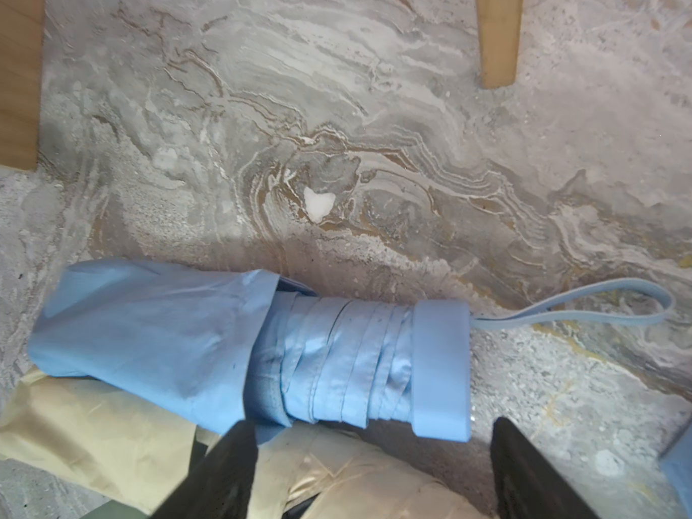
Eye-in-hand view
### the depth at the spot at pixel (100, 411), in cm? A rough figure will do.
Roughly 20cm.

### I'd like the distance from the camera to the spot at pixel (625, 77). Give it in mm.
I'd say 137mm.

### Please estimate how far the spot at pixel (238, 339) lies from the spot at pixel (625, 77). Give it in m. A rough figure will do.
I'd say 0.20m.

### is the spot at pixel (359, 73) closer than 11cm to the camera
no

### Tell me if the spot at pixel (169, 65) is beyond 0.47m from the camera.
no

